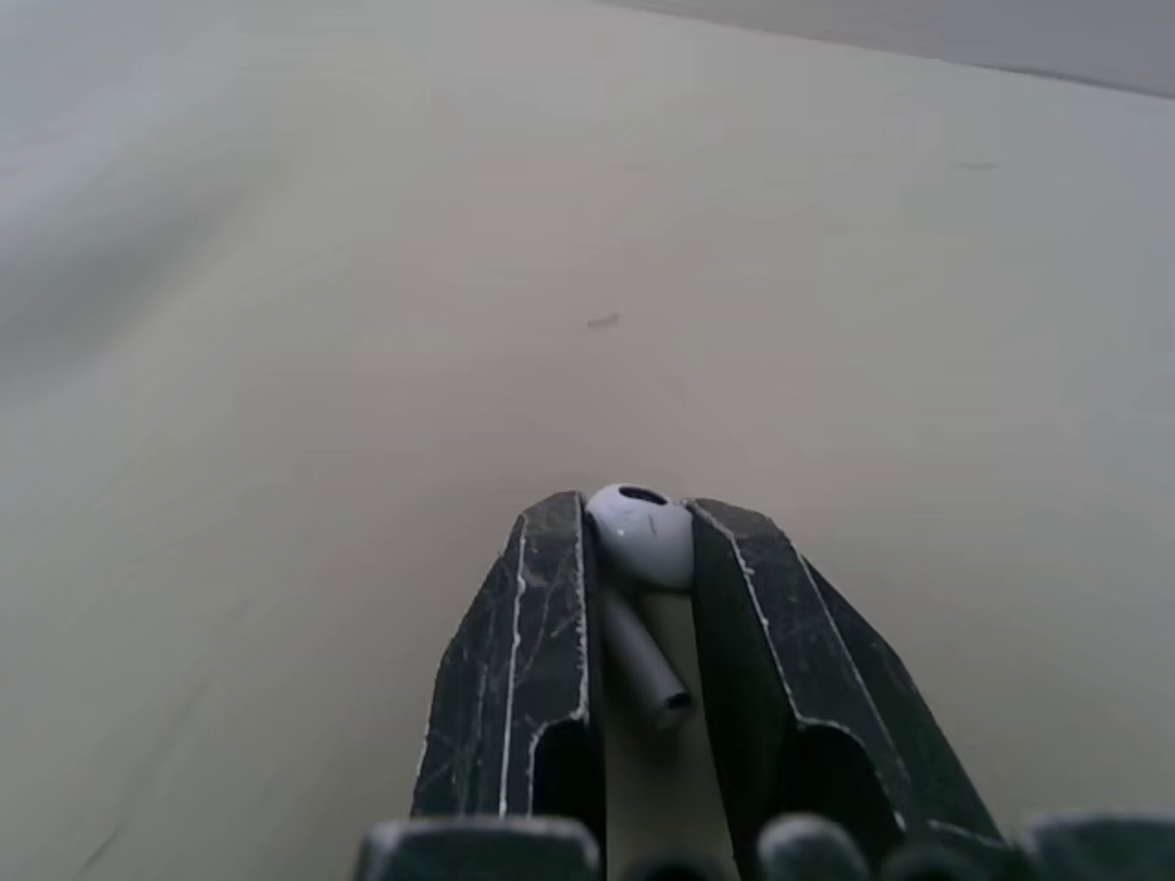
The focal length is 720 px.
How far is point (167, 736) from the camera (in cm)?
9.0
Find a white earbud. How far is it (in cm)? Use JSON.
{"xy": [647, 527], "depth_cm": 9.0}
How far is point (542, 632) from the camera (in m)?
0.064
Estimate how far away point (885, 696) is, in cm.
6.1
